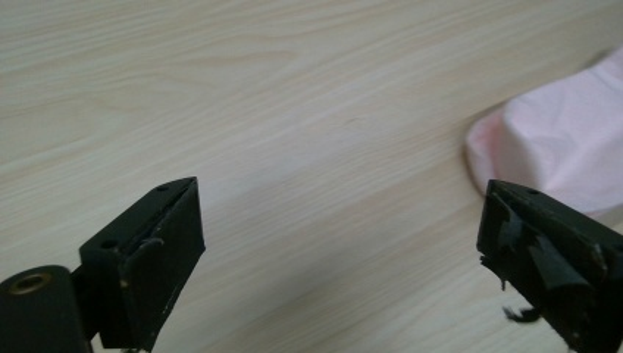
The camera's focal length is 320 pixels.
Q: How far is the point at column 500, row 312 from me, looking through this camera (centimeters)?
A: 15.3 centimeters.
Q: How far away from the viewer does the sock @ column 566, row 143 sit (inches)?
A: 7.3 inches.
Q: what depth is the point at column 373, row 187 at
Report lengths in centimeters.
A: 17.3 centimeters.
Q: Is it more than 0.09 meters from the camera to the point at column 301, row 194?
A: Yes.
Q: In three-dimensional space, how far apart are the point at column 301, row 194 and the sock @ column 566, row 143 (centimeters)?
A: 15.8 centimeters.
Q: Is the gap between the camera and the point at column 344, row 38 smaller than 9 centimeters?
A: No.
